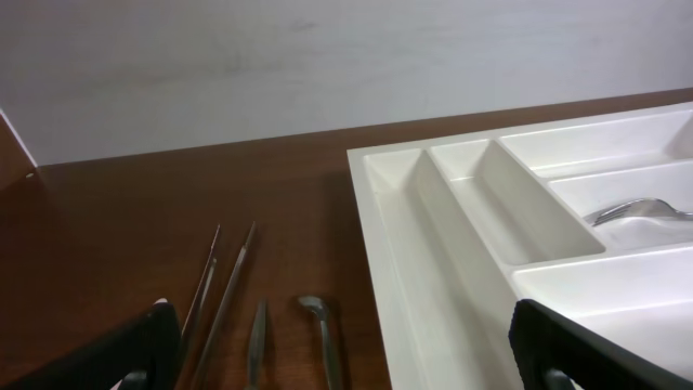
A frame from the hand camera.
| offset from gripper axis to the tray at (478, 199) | right 14.9 cm, then down 10.8 cm |
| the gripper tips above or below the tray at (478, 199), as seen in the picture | below |
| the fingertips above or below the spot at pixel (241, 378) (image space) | above |
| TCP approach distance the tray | 28.8 cm |
